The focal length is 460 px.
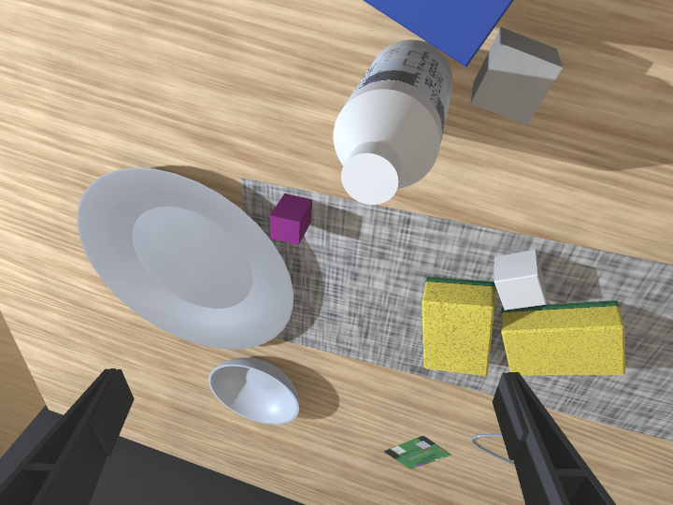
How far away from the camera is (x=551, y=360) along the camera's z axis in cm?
43.0

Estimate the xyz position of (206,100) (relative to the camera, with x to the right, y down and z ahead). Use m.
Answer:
(-0.112, -0.130, 0.395)

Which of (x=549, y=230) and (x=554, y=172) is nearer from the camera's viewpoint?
(x=554, y=172)

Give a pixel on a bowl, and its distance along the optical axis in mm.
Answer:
(255, 390), 660 mm

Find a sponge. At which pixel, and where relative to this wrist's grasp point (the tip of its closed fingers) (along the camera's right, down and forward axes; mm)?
(457,324), offset (120, 30, 298)

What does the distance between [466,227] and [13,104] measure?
45.5 cm

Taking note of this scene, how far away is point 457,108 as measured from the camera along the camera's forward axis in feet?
1.12

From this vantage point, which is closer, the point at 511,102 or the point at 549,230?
the point at 511,102

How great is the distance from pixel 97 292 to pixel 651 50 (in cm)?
64.3

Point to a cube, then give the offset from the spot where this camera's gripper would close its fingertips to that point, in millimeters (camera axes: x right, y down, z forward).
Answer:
(520,280), offset (159, -15, 250)

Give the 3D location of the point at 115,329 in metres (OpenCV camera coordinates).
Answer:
(-0.322, 0.112, 0.670)

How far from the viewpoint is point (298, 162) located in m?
0.41

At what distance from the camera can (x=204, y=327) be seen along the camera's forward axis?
1.913 feet

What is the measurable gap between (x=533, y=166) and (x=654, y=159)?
80mm

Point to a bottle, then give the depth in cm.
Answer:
[393, 122], 24.2 cm

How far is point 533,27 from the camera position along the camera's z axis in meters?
0.30

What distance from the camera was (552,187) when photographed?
0.36 metres

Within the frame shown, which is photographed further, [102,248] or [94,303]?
[94,303]

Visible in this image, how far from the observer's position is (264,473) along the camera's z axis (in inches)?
33.27

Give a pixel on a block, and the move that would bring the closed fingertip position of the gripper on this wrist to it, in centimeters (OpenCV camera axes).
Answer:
[515,76], offset (11.7, -14.6, 15.1)

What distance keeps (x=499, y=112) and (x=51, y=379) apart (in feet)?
2.90

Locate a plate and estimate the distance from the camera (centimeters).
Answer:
(185, 258), 52.4 centimeters

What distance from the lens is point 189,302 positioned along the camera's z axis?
1.883 feet
